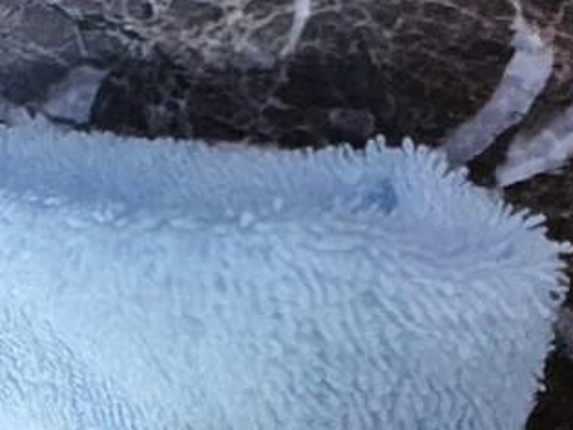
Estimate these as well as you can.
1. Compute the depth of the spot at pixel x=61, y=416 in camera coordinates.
3.9 inches
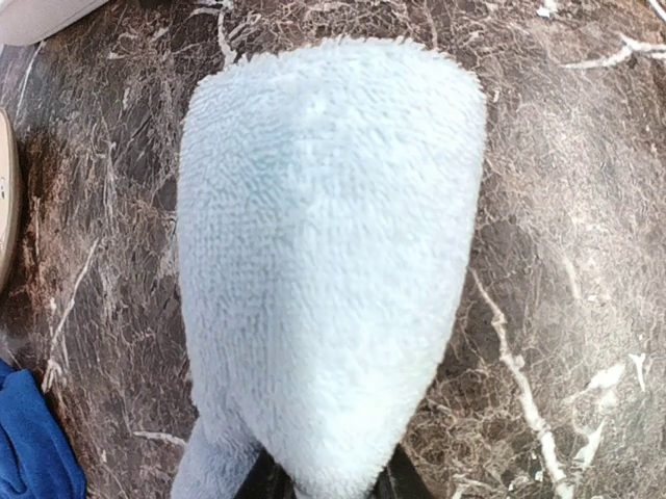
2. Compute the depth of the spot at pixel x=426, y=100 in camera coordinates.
2.3 inches
